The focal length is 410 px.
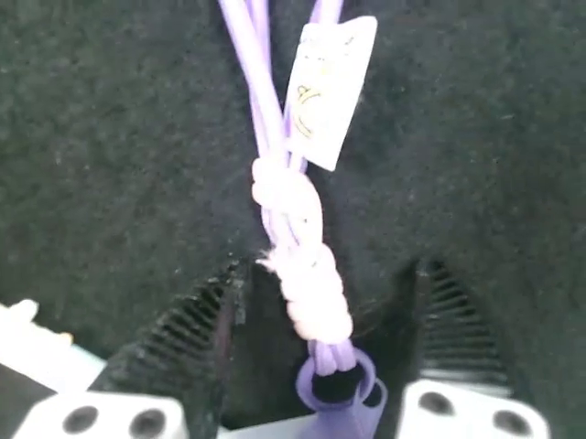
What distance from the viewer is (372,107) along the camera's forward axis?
11.5 cm

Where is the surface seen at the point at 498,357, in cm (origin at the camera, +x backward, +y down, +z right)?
(-8.9, 3.1, 4.5)

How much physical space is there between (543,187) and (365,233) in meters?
0.05

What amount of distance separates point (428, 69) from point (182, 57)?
2.59 inches

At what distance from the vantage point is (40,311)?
12.8 cm

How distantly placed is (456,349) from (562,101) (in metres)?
0.08

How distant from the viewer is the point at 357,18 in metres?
0.10

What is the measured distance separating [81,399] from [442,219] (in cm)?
10.4

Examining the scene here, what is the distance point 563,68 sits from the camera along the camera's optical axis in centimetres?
11.5

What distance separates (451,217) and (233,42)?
0.264 feet

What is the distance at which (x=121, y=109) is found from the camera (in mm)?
111

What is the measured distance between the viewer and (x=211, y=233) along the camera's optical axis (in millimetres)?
124

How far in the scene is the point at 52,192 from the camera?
11.8cm

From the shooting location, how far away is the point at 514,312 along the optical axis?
0.14 metres

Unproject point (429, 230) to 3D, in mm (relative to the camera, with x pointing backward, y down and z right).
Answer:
(-127, 5, 43)

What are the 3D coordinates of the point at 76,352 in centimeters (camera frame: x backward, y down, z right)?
(-13.2, 4.4, -6.7)

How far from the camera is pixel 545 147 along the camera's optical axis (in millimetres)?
121

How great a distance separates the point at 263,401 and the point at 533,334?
3.73 inches
